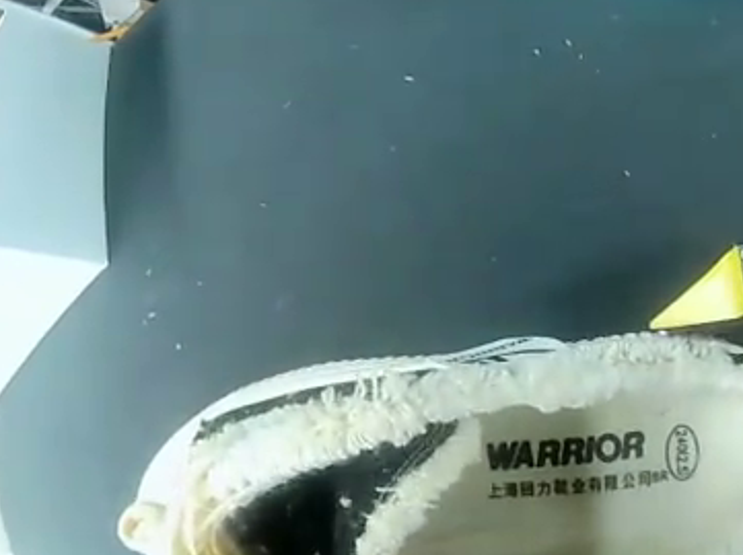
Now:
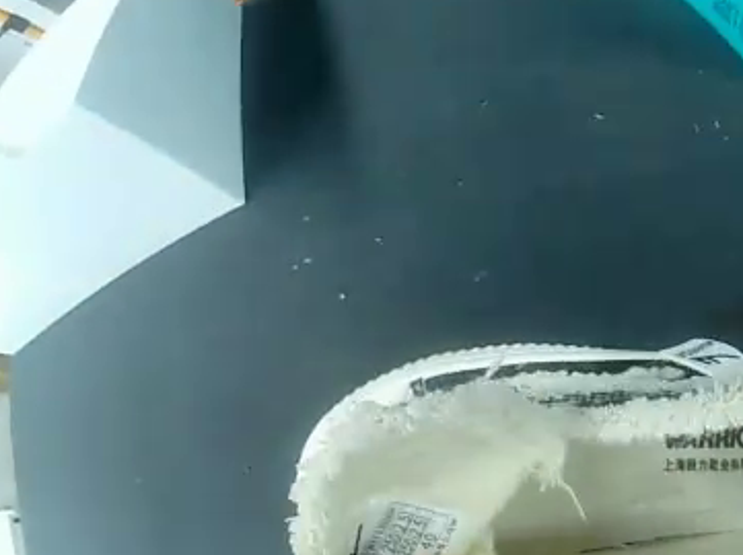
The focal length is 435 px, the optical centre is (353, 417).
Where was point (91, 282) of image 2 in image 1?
[19, 352]
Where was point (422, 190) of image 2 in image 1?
[240, 217]
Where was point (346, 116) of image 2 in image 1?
[179, 152]
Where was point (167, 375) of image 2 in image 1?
[83, 431]
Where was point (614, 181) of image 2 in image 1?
[436, 149]
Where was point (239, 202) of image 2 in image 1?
[103, 264]
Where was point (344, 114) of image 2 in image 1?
[178, 150]
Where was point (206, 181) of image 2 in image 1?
[65, 258]
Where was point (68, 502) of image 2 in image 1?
[43, 547]
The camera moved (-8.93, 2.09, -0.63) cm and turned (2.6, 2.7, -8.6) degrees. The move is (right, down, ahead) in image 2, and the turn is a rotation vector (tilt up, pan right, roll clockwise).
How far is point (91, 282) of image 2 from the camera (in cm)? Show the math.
Match in image 1: (19, 352)
Lens distortion: too large to triangulate
Estimated depth ≈ 30.2 cm
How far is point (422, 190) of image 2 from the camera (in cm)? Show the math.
Match in image 1: (240, 217)
Lens distortion: too large to triangulate
Estimated depth ≈ 20.8 cm
